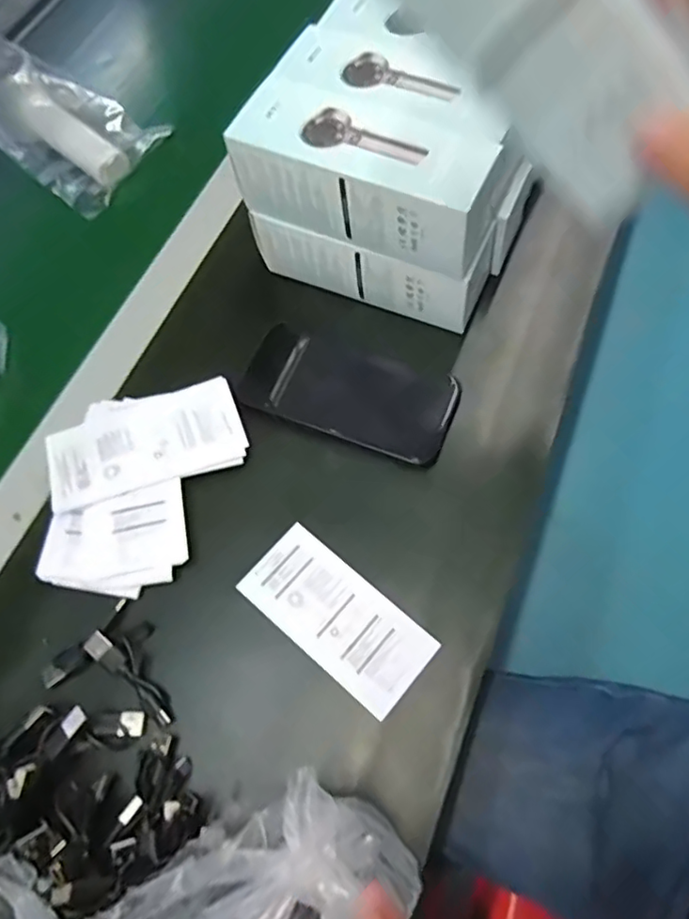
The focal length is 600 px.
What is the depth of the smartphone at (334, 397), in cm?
42.3
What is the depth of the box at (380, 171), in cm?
38.6
